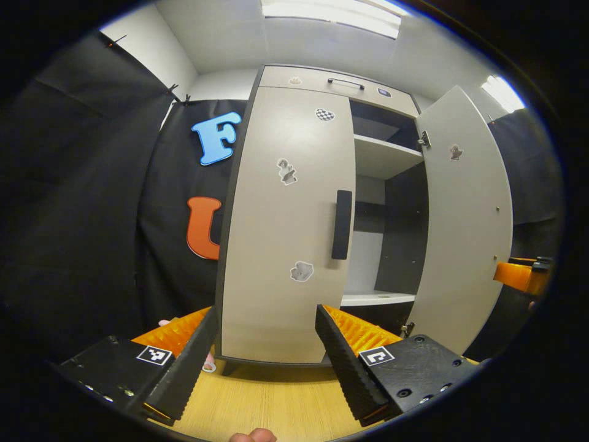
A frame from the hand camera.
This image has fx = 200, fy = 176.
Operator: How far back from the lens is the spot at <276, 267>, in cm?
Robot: 35.6 centimeters.
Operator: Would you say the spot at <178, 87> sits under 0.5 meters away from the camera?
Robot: Nope.
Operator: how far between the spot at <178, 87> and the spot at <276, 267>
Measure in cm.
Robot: 122.6 centimeters.
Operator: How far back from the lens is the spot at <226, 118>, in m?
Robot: 0.854 meters.
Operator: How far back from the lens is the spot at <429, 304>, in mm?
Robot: 368 millimeters.
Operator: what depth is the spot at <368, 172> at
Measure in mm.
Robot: 627 millimeters.
